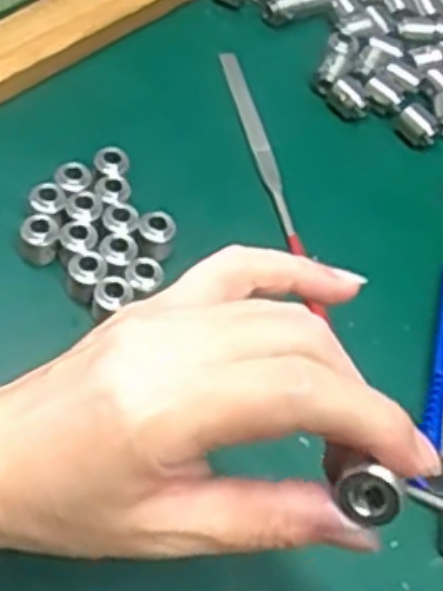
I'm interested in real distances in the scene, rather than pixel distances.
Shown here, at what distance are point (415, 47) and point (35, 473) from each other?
32.4cm

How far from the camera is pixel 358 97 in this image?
458 millimetres

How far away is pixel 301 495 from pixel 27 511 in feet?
0.240

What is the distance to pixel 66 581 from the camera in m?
0.326

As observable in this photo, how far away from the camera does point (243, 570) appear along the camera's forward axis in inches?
13.42

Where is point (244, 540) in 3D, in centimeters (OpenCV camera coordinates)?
(0.5, 6.1, 24.8)

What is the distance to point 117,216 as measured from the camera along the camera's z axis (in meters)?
0.394

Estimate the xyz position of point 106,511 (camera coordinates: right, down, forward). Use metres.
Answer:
(-0.030, 0.055, 0.248)

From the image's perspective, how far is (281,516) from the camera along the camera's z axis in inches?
9.72

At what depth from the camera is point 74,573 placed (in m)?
0.328

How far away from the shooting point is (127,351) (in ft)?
0.813

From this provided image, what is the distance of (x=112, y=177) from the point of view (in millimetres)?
402

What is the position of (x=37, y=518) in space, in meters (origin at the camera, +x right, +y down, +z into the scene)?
(-0.050, 0.060, 0.258)

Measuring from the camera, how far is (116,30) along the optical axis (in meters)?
0.457
